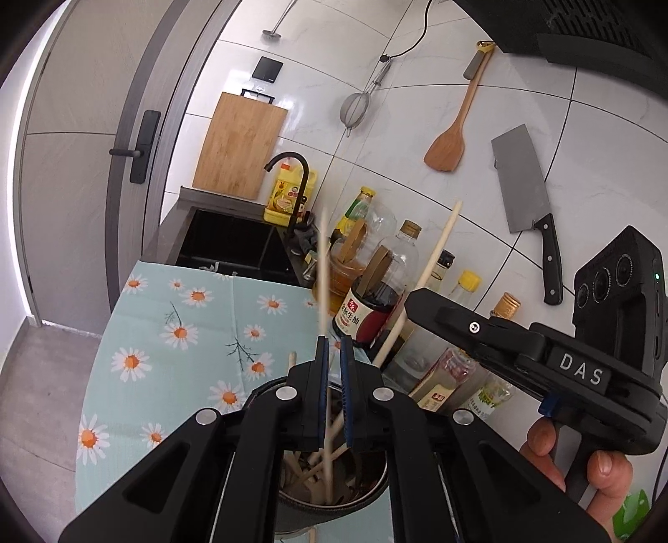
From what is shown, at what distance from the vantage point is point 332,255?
56.6 centimetres

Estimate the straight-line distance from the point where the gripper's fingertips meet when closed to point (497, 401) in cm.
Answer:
28.6

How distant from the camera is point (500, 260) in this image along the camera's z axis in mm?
347

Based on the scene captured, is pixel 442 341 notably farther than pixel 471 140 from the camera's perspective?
No

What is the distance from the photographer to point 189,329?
0.362 meters

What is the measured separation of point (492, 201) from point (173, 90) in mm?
1017

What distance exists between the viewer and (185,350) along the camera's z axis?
325 mm

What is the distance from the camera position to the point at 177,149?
2.345 ft

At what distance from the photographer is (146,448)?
178 mm

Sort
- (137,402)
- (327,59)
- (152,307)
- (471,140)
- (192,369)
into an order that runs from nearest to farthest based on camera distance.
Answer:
(137,402), (192,369), (152,307), (471,140), (327,59)

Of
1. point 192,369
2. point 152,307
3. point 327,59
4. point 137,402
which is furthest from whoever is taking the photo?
point 327,59

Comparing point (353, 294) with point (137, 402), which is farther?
point (353, 294)

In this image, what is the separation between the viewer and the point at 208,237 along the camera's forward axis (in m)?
0.848

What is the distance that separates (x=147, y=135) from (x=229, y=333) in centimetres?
81.7

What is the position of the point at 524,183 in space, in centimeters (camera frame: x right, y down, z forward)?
(29.3, -15.0, 30.0)

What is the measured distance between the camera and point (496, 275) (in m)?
0.351

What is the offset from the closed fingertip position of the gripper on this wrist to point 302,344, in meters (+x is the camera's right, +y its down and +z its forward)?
(-0.060, 0.082, 0.321)

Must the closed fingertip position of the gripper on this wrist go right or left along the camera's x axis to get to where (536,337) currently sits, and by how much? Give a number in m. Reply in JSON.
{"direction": "right", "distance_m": 0.080}

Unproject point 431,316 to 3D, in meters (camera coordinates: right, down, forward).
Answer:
(0.050, 0.020, 0.129)

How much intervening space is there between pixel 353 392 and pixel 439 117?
2.047 ft

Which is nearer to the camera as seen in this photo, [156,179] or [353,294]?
[353,294]

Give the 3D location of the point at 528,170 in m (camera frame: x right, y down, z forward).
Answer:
(0.299, -0.170, 0.291)

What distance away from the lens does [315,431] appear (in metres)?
0.067

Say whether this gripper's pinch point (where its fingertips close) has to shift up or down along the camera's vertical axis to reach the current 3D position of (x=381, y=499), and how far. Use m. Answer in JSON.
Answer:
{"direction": "down", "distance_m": 0.245}

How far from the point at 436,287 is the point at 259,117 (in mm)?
799

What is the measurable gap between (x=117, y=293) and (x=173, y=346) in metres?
0.987

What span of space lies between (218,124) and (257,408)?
934 millimetres
